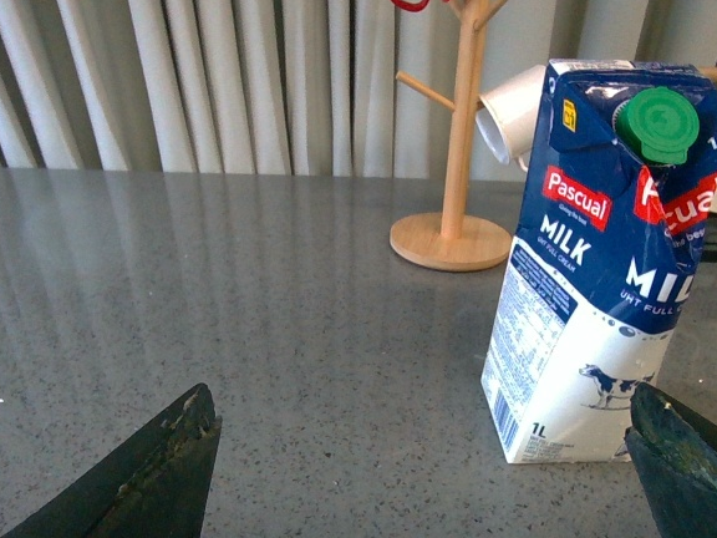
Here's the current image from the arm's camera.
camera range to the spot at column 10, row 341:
36.3 centimeters.
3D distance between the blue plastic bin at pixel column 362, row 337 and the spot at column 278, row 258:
Not in the image.
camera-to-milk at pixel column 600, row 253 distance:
21.5 centimeters.
